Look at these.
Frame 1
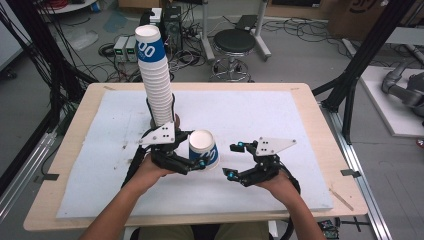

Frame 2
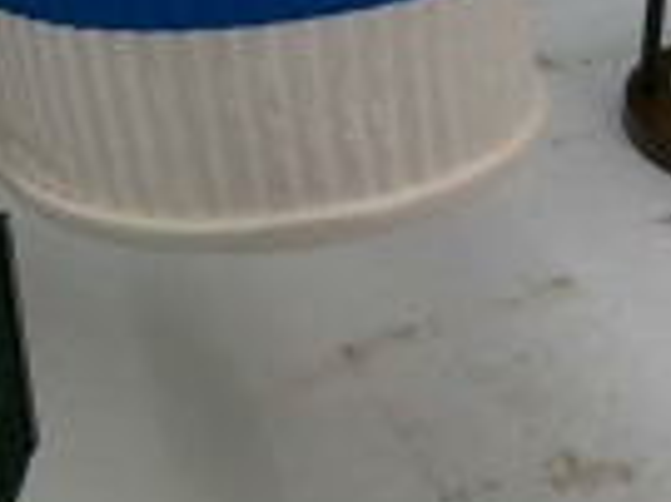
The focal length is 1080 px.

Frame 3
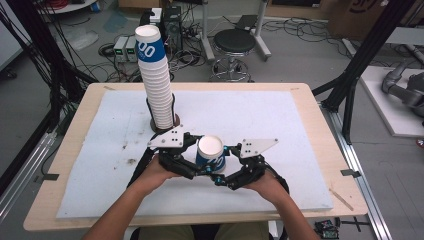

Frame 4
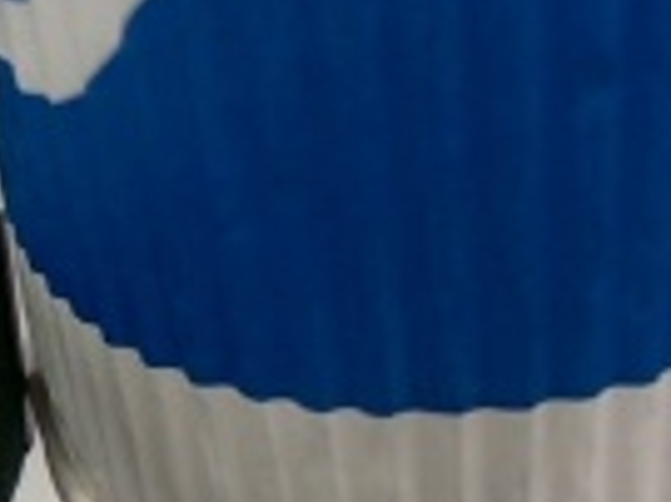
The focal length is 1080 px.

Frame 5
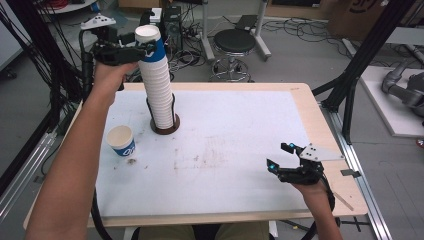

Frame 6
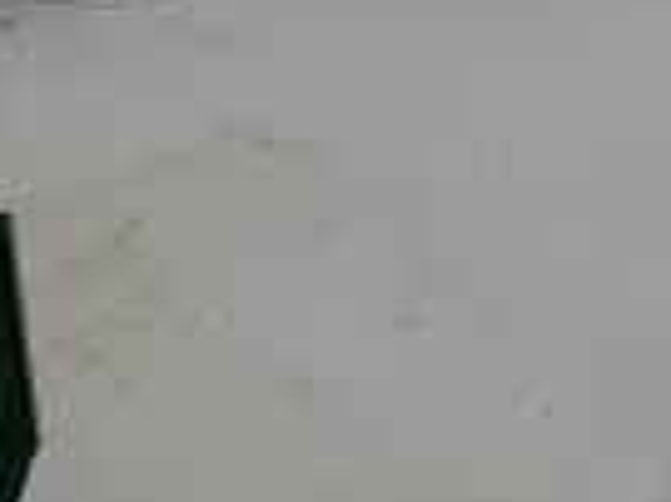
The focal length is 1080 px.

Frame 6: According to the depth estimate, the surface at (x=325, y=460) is 233 millimeters from the camera.
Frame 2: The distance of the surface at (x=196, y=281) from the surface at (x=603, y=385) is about 129 millimeters.
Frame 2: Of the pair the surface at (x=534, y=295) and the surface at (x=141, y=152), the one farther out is the surface at (x=534, y=295).
